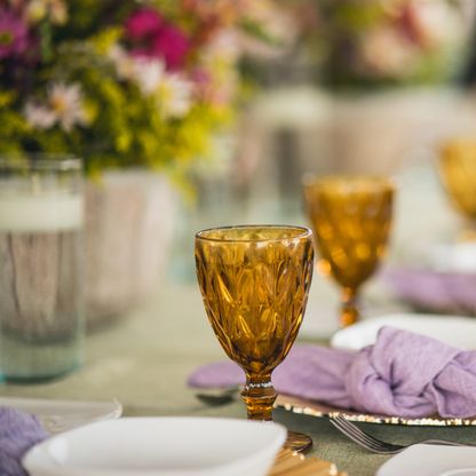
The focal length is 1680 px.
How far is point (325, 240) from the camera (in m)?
1.736
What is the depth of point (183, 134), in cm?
186.6
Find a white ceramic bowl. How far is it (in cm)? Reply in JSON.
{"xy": [156, 470], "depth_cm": 116.0}
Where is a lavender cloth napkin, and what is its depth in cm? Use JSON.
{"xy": [429, 385], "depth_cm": 136.4}
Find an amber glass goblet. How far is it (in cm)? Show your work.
Location: (255, 301)
Endpoints: (248, 225), (290, 447)
Size in pixels = sqrt((290 - 248)^2 + (447 - 225)^2) = 226 px
Real size ≈ 17.2 cm
Depth = focal length * real size / size in pixels = 1680 * 17.2 / 226 = 127.9 cm
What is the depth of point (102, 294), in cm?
181.6
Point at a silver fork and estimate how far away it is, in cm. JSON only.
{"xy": [397, 447], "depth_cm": 131.7}
